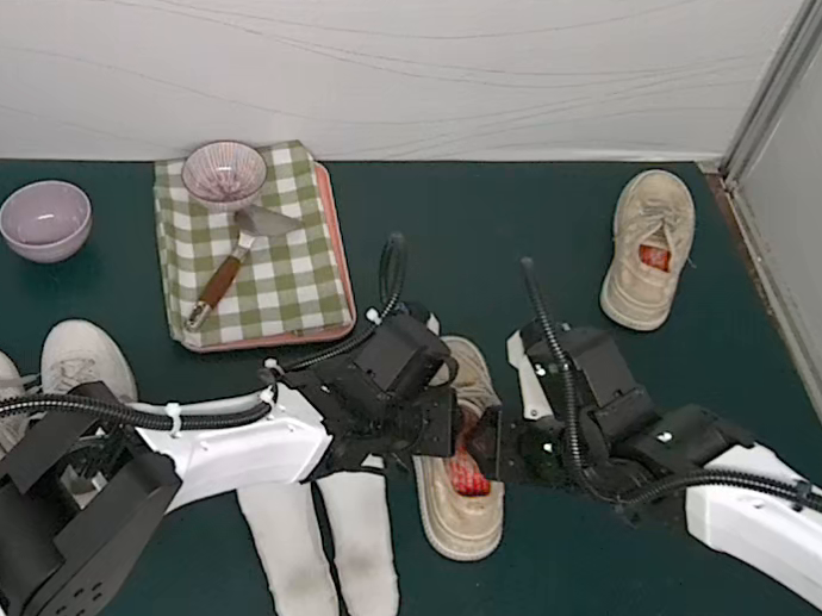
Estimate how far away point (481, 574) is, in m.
0.873
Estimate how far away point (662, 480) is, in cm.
58.5
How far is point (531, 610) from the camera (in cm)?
84.9
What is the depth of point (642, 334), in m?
1.058
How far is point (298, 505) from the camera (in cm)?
90.4
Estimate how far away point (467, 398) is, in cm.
91.0
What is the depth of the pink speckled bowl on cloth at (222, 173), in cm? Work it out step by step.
Real span ≈ 11.9 cm
Endpoints: (178, 173), (266, 173)
Apparent span = 266 - 178 = 88 px
Focal length ≈ 870 px
Distance = focal length · real span / apparent span = 870 · 11.9 / 88 = 117.6 cm
